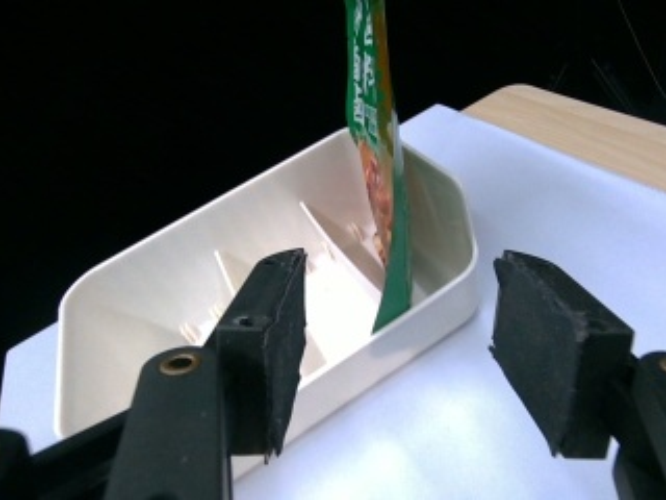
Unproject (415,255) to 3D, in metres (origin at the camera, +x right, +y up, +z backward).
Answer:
(0.061, -0.004, -0.334)

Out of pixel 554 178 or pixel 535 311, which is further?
pixel 554 178

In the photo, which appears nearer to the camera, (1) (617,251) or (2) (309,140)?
(1) (617,251)

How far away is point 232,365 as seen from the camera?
73 mm

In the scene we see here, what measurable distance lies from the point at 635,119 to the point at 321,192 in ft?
1.005

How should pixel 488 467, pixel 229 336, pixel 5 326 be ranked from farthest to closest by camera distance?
pixel 5 326 > pixel 488 467 > pixel 229 336

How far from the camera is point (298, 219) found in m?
0.346

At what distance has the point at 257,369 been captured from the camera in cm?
7.3

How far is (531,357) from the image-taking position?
0.274 ft

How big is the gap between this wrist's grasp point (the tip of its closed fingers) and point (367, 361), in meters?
0.147

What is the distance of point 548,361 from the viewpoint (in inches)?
3.04

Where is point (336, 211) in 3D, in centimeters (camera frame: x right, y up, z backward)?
(0.3, 3.0, -35.6)

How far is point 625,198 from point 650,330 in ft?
0.373

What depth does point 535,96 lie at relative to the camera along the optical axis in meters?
0.488

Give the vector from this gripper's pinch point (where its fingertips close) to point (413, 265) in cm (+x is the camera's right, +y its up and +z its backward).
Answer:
(4.4, -0.5, -22.0)

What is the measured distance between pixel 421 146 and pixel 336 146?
152 mm

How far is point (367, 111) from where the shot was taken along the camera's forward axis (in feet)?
0.863

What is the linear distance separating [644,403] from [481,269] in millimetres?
258

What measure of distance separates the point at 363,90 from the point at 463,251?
11.5cm

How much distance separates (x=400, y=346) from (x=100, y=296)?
0.657 ft

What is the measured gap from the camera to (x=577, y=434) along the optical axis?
0.073 meters

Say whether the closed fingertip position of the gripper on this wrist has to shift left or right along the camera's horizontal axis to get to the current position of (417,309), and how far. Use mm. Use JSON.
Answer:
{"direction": "right", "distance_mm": 30}

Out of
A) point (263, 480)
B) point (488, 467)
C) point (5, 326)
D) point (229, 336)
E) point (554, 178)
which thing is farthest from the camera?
point (5, 326)

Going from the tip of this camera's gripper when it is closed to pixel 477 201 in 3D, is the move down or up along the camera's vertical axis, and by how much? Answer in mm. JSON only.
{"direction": "up", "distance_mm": 46}

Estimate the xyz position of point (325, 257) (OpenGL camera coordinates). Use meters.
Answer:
(-0.006, -0.006, -0.368)

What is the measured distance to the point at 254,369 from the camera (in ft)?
0.239

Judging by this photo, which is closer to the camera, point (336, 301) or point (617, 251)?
point (617, 251)
